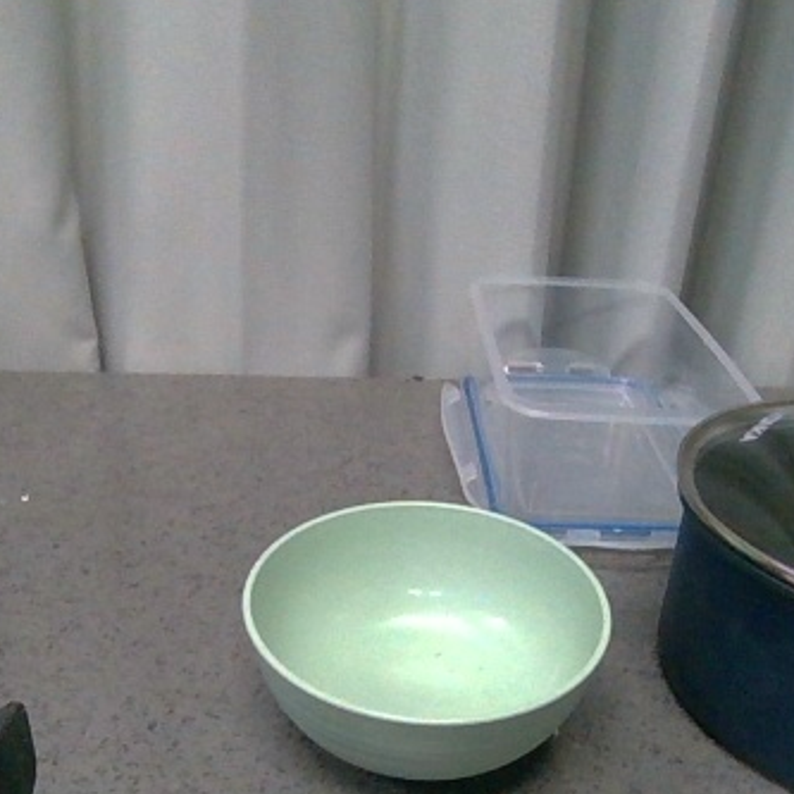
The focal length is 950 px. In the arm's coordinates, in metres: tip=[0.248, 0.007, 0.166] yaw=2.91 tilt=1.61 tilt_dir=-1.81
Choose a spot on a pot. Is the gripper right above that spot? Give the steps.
Pot: at (780, 635)
Where the gripper would land: below the picture
Error right in the picture: about 0.148 m
Error up in the picture: about 0.195 m
Picture right, in the arm's axes = (cos(yaw), sin(yaw)) = (cos(2.91), sin(2.91)) = (-0.973, 0.230)
Picture up, in the arm's axes = (-sin(yaw), cos(yaw)) = (-0.230, -0.973)
Move = error right * picture right + error up * picture up = 0.148 * (-0.973, 0.230) + 0.195 * (-0.230, -0.973) = (-0.189, -0.156) m
Target = tip + move = (0.248, 0.007) + (-0.189, -0.156) = (0.059, -0.149) m
Distance to move = sqrt((-0.189)^2 + (-0.156)^2) = 0.245 m
Lined up (within 0.02 m)? 0.245 >= 0.02, so no
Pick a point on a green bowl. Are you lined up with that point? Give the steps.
Green bowl: at (430, 635)
Where the gripper would land: below the picture
Error right in the picture: about 0.033 m
Error up in the picture: about 0.267 m
Picture right, in the arm's axes = (cos(yaw), sin(yaw)) = (cos(2.91), sin(2.91)) = (-0.973, 0.230)
Picture up, in the arm's axes = (-sin(yaw), cos(yaw)) = (-0.230, -0.973)
Move = error right * picture right + error up * picture up = 0.033 * (-0.973, 0.230) + 0.267 * (-0.230, -0.973) = (-0.094, -0.252) m
Target = tip + move = (0.248, 0.007) + (-0.094, -0.252) = (0.154, -0.245) m
Distance to move = sqrt((-0.094)^2 + (-0.252)^2) = 0.269 m
Lined up (within 0.02 m)? 0.269 >= 0.02, so no
